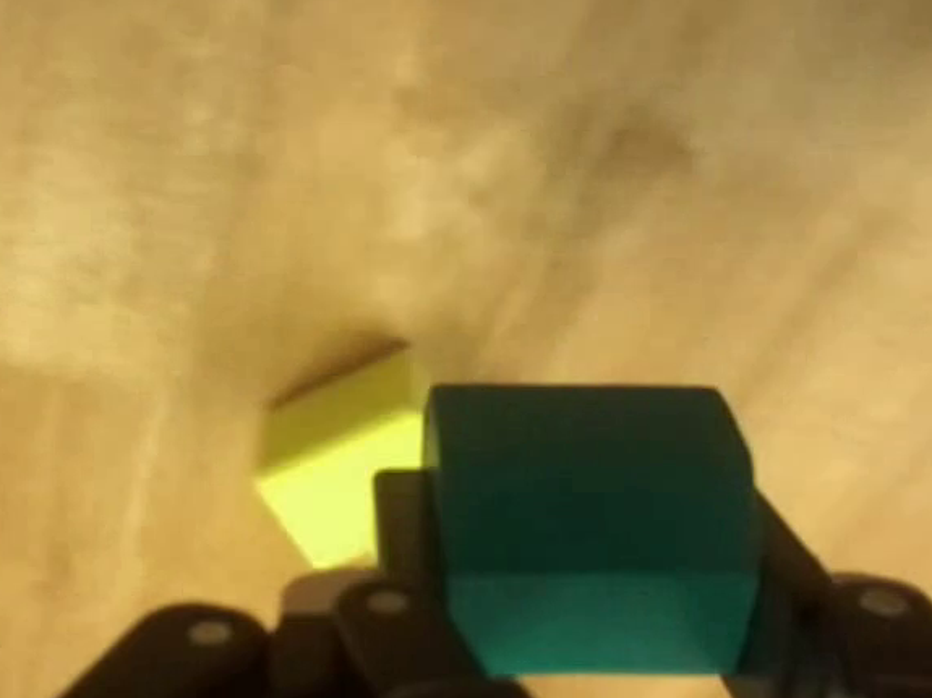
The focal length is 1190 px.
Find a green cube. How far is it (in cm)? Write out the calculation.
Position in the image: (590, 612)
Edge pixels: (439, 532), (768, 529)
Size in the image = sqrt((768 - 439)**2 + (532 - 529)**2) = 329 px
True size ~ 4.0 cm
Depth = focal length * true size / size in the image = 1190 * 4.0 / 329 = 14.5 cm
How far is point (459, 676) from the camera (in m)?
0.107
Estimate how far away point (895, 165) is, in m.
0.226
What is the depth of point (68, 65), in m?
0.199
